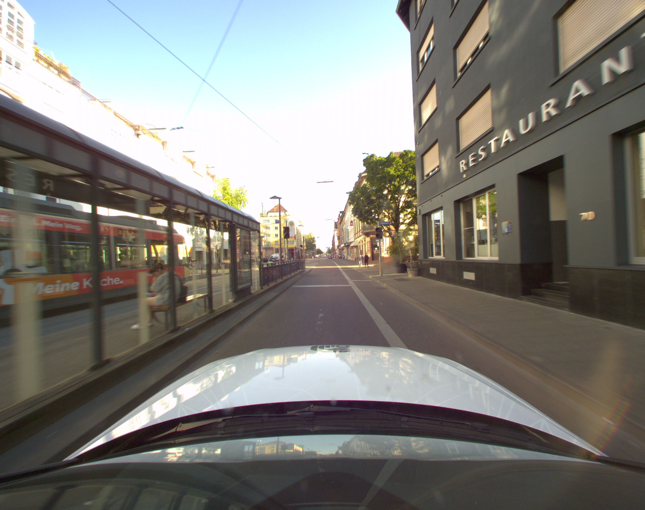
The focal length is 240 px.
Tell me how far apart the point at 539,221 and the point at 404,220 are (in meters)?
20.9

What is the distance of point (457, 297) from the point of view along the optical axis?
7213mm

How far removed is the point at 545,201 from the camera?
254 inches

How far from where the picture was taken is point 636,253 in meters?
4.95

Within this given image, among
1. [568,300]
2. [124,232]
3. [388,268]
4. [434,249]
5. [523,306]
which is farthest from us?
[388,268]

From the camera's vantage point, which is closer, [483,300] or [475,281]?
[483,300]

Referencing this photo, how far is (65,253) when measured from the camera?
746cm

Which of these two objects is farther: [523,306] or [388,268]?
[388,268]

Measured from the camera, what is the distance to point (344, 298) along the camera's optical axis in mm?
8251

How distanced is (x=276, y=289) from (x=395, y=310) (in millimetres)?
5146

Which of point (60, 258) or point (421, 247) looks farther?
point (421, 247)

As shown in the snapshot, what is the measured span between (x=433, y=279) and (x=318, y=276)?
27.3 feet

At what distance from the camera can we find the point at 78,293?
25.1ft

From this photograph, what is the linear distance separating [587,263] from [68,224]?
1347 cm

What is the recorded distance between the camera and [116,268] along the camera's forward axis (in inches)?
356

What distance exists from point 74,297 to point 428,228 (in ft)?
48.3

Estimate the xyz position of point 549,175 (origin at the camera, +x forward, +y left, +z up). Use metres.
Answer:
(6.51, -6.01, 2.08)

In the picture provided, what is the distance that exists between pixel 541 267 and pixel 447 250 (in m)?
3.96

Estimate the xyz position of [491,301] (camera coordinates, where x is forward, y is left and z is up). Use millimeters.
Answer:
(6411, -4379, -1257)

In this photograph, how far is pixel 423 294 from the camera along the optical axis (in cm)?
805

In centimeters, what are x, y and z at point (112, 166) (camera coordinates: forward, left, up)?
(308, 273, 109)

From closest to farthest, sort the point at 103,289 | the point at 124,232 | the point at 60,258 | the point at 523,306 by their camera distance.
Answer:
1. the point at 103,289
2. the point at 523,306
3. the point at 60,258
4. the point at 124,232

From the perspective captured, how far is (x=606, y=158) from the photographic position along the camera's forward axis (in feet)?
14.5
